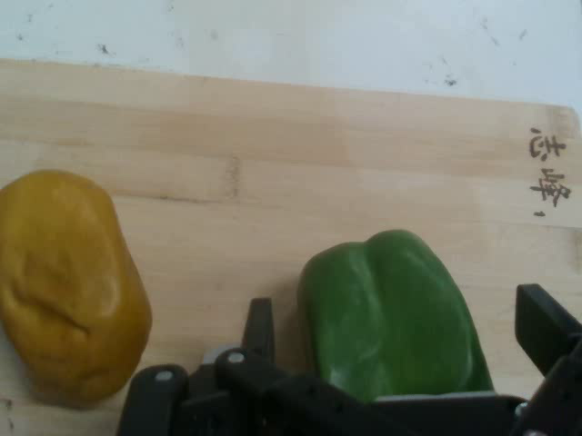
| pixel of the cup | cup not visible |
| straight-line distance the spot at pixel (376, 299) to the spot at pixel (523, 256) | 116 millimeters |
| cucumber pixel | not in view |
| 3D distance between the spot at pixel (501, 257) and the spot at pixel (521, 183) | 45 millimeters |
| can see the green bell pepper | true |
